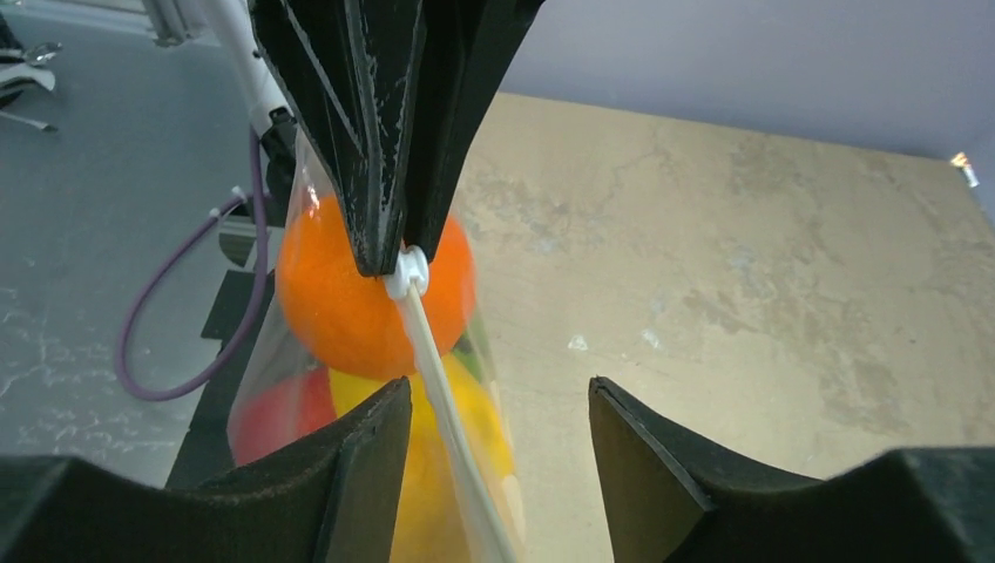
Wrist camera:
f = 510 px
### Would a small leftward step of the gripper, as seen by the wrist camera, shrink its side-to-side gap to the orange seen at (340, 310)?
yes

### If you had to point to where the orange seen at (340, 310) isn't, would you point right or left of centre?
right

### If only the right half of the picture were kept, would the part of the bag seen at (333, 346) be cropped out?
yes

